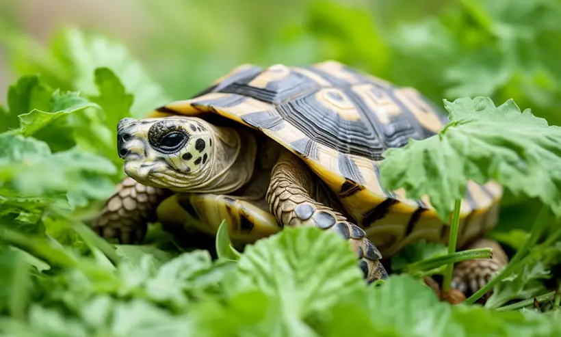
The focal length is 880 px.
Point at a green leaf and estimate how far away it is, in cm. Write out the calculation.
Pixel: (303, 268)
Edge pixels: (239, 261), (362, 276)
Apparent size = sqrt((362 - 239)^2 + (276 - 261)^2) = 124 px
True size: about 4.1 cm
Distance from the camera = focal length * true size / apparent size = 880 * 4.1 / 124 = 29.1 cm
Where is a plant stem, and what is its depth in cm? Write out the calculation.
Pixel: (516, 256)
Edge pixels: (472, 303), (549, 208)
Apparent size = sqrt((549 - 472)^2 + (303 - 208)^2) = 122 px
True size: about 4.9 cm
Distance from the camera = focal length * true size / apparent size = 880 * 4.9 / 122 = 35.3 cm
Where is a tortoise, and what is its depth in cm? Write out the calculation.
Pixel: (290, 167)
Edge pixels: (119, 146), (499, 187)
Apparent size = sqrt((499 - 119)^2 + (187 - 146)^2) = 382 px
True size: about 17.4 cm
Distance from the camera = focal length * true size / apparent size = 880 * 17.4 / 382 = 40.1 cm
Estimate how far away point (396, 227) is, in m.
0.396
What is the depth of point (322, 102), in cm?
40.5
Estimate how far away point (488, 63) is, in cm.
52.4
